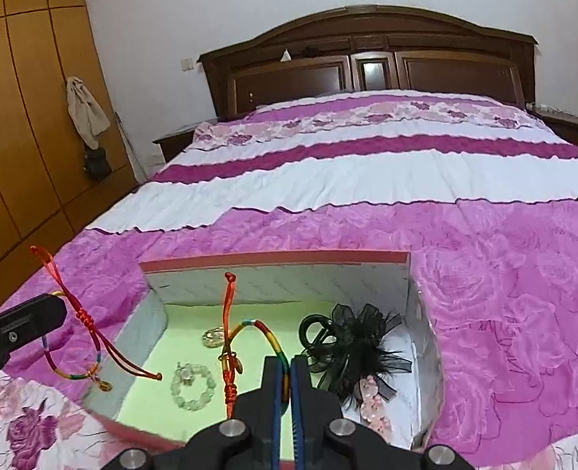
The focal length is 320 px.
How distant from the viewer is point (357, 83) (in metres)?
1.640

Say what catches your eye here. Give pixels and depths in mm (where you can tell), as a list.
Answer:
- black feathered hair clip (355, 350): 229 mm
- pale beaded bracelet (193, 387)
- shallow red-rimmed box (282, 258): 279 mm

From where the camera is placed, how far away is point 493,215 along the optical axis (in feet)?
1.396

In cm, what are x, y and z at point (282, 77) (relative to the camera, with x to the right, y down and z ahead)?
(-3.1, -92.7, 173.4)

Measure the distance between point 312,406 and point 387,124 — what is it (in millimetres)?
1080

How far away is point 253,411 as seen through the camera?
0.269 feet

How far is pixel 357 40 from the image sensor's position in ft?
5.209

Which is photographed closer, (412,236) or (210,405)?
(210,405)

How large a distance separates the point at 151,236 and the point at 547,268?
66.3cm

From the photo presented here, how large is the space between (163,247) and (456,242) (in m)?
0.476

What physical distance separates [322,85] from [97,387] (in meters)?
1.803

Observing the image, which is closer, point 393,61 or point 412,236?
point 412,236

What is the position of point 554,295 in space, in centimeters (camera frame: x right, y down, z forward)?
(28.8, 5.1, 25.6)

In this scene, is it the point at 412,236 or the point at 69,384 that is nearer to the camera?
the point at 69,384

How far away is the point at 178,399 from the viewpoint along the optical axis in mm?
254

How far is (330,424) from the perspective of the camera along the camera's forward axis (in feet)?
0.233

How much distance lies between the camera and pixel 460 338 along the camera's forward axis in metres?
0.248

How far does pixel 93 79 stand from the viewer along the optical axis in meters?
1.895
